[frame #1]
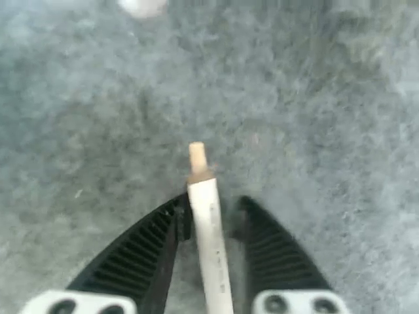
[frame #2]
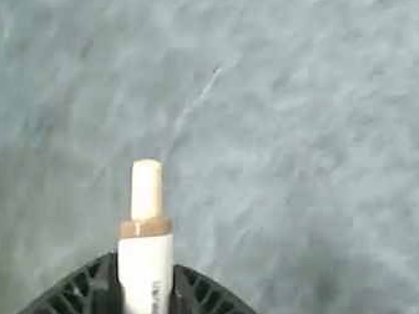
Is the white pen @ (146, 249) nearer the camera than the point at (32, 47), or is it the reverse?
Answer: the white pen @ (146, 249)
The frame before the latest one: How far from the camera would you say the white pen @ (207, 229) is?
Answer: 11.4 centimetres
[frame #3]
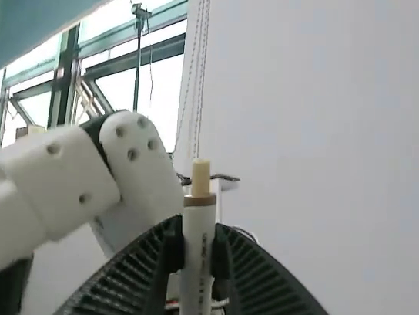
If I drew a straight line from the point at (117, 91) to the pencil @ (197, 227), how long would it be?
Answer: 143.4 centimetres
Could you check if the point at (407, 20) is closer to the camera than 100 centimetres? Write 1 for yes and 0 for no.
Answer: 1
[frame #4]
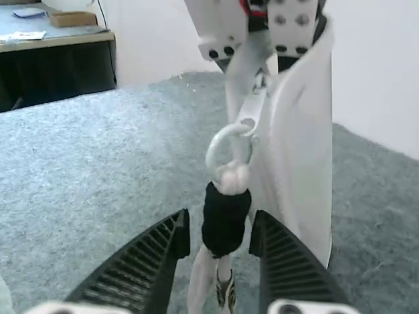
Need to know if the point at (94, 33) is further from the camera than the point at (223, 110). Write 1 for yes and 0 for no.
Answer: 1
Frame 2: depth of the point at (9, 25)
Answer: 23.6 centimetres
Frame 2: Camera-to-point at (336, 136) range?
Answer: 22.1 centimetres
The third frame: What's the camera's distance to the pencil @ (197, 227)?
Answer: 12.5 centimetres
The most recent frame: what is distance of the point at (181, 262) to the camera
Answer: 26.5 centimetres
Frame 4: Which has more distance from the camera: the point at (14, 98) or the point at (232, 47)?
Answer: the point at (14, 98)
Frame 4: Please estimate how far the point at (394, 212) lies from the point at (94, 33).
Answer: 116.2 centimetres
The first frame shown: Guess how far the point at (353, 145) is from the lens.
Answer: 12.2 centimetres
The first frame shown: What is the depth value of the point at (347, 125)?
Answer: 11.9 centimetres
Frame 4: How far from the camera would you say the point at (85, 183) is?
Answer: 34.5 centimetres
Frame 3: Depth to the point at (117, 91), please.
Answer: 147.4 centimetres
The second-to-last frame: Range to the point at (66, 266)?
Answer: 103.3 centimetres
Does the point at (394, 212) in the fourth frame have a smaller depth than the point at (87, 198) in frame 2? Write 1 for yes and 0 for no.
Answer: 0
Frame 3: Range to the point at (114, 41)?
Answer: 150.9 centimetres
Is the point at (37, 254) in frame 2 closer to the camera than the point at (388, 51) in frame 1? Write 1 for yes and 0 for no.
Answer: 0
